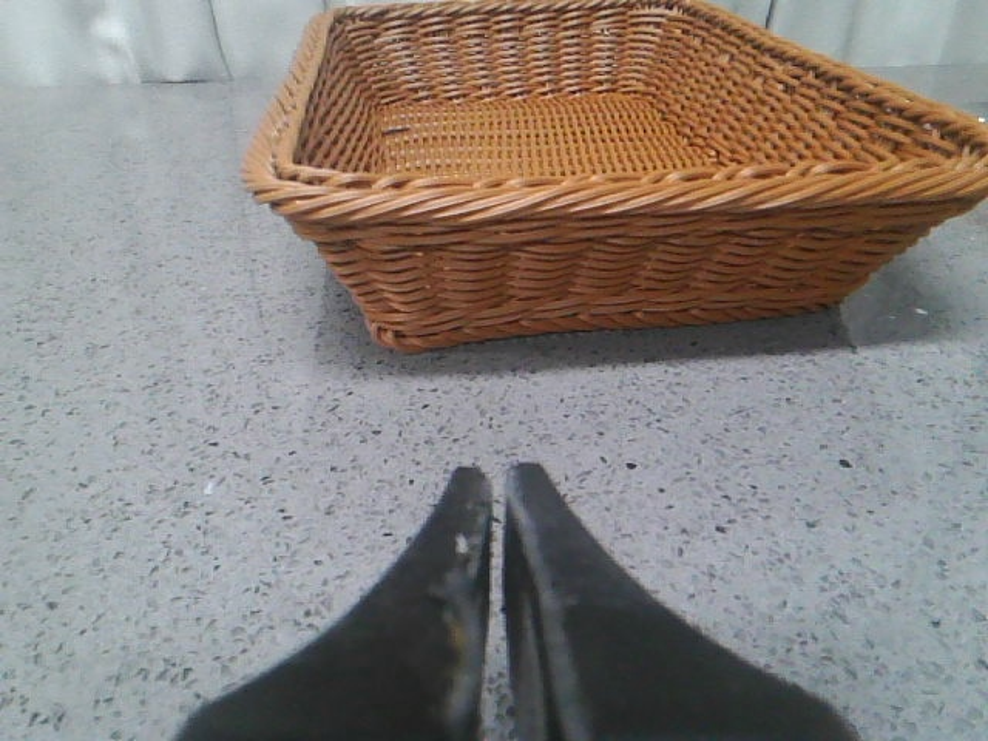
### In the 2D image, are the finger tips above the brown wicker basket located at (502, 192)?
no

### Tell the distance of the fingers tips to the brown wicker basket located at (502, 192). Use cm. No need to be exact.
12

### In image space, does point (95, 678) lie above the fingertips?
no

